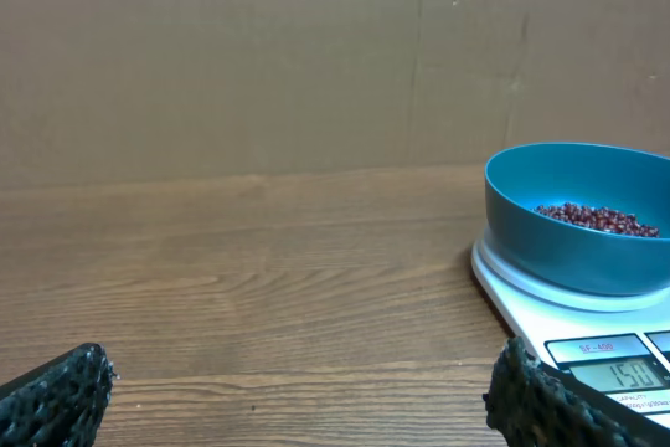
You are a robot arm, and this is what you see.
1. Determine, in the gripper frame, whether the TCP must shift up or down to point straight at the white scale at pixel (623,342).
Move the gripper down.
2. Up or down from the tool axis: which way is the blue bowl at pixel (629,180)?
It's down.
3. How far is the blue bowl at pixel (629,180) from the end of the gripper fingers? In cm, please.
My estimate: 40cm.
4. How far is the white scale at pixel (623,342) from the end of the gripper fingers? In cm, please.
My estimate: 29cm.
